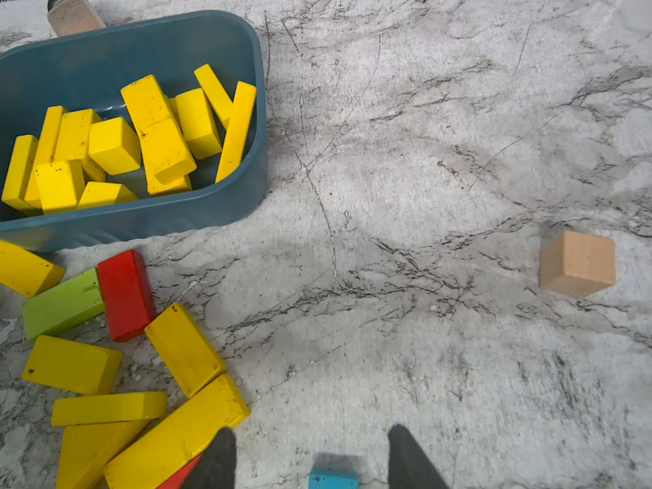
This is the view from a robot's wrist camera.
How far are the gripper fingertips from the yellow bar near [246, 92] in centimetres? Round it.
23 centimeters in a straight line.
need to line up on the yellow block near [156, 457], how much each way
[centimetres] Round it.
Move 10 centimeters left and 11 centimeters down to align with the yellow block near [156, 457].
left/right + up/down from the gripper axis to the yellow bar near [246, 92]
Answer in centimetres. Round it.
To line the gripper up with the yellow bar near [246, 92] in its own frame, it should move 5 centimeters left and 8 centimeters up.
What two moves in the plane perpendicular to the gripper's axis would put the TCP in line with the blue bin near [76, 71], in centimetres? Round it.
To center the blue bin near [76, 71] on the tool axis, the gripper moves 22 centimeters left and 9 centimeters up.
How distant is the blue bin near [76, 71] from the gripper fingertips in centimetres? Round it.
It's 36 centimeters.
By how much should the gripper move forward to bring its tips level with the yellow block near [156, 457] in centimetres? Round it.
Estimated 7 centimeters.
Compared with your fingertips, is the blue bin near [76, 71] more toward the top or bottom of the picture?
The blue bin near [76, 71] is nearer the top of the picture than the fingertips.
